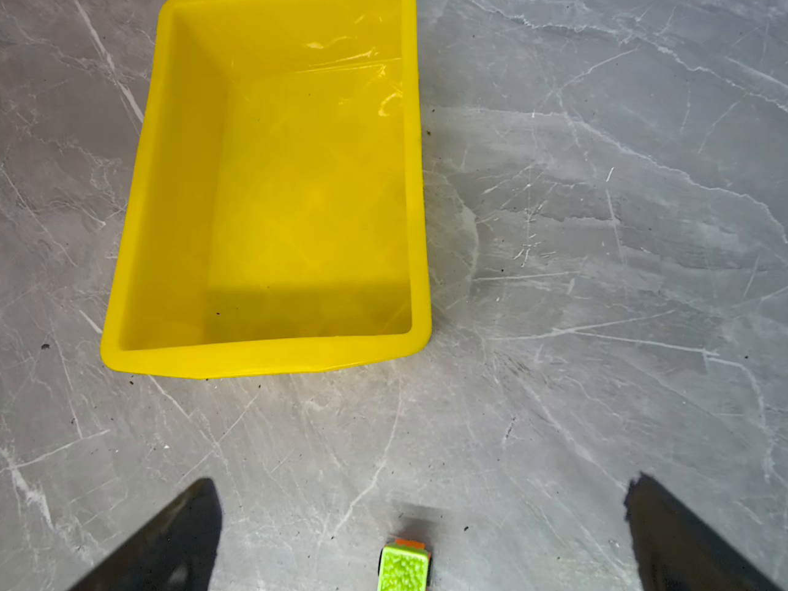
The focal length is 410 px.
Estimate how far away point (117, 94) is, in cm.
37.0
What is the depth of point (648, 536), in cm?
8.7
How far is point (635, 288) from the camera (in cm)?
27.3
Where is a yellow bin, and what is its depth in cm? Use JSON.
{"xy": [271, 276], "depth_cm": 30.0}
